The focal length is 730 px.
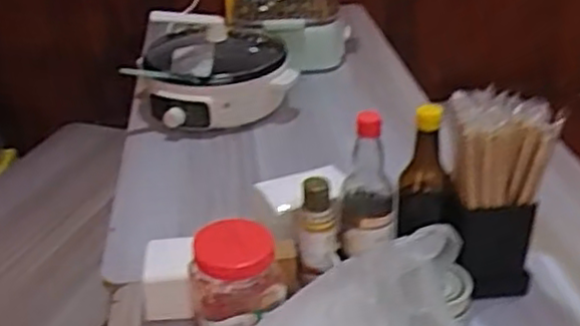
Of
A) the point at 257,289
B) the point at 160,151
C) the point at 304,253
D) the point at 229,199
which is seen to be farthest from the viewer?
the point at 160,151

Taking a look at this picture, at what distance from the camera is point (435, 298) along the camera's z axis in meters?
0.69

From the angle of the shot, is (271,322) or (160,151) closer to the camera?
(271,322)

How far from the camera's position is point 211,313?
823 mm

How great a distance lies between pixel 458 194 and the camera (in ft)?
2.98

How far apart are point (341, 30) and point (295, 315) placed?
1.21 metres

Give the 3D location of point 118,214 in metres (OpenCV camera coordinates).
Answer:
(-0.286, 0.086, 1.201)

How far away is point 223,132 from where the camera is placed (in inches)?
58.64

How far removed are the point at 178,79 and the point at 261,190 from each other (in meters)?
0.43

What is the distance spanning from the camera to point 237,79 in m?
1.43

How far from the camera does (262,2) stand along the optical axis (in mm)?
1966

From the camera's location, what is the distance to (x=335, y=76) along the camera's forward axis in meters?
1.81

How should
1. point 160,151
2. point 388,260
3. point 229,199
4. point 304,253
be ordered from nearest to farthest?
1. point 388,260
2. point 304,253
3. point 229,199
4. point 160,151

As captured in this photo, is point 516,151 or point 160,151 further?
point 160,151

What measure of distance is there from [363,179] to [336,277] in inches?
11.99

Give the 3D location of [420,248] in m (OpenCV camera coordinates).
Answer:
(0.108, 0.070, 0.607)

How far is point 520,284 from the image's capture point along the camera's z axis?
952 millimetres

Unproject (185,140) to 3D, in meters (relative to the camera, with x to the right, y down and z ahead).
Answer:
(-0.215, -0.045, 1.480)

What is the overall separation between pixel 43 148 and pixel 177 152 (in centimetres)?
104.1

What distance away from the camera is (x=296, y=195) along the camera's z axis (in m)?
1.11

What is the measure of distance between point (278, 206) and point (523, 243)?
1.210 ft

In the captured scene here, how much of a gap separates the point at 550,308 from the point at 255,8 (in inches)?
51.97

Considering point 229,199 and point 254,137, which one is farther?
point 254,137
